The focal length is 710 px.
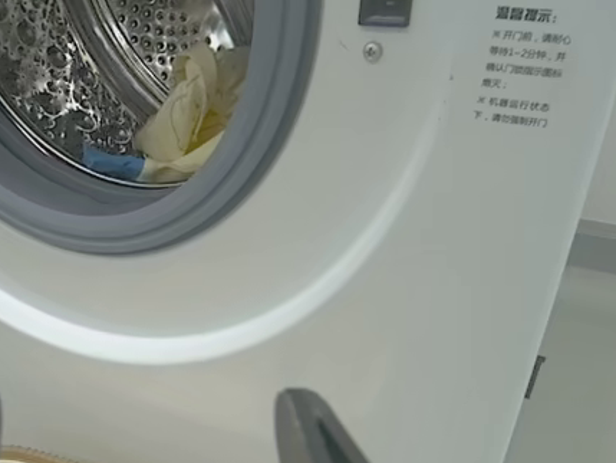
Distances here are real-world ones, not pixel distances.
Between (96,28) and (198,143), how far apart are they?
0.553 ft

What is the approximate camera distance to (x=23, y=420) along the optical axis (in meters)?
0.53

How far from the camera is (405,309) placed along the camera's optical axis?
370mm

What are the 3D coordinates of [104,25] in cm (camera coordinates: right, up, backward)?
(-18.2, 18.7, -64.7)

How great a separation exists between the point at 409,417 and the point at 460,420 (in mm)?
25

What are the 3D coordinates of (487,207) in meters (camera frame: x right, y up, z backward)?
(0.072, 0.008, -0.334)

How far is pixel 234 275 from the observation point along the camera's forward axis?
0.41 metres

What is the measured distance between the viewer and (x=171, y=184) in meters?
0.48

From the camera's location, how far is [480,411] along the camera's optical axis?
0.38m

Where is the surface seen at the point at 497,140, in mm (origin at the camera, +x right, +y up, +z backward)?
(72, 34, -321)

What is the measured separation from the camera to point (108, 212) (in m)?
0.43

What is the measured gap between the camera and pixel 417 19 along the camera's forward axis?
12.75 inches

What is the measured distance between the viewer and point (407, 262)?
0.36m

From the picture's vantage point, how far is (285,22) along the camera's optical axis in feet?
1.11

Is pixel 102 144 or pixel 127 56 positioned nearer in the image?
pixel 102 144

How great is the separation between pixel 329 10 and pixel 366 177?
76mm

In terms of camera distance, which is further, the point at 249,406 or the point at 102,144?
the point at 102,144

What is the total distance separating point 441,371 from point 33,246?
0.27 meters

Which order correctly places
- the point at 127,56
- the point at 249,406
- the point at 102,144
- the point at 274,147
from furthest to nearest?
the point at 127,56 → the point at 102,144 → the point at 249,406 → the point at 274,147

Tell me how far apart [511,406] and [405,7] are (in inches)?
7.63

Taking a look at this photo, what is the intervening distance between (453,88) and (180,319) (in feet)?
0.70

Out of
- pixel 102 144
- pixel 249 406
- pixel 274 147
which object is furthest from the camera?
pixel 102 144
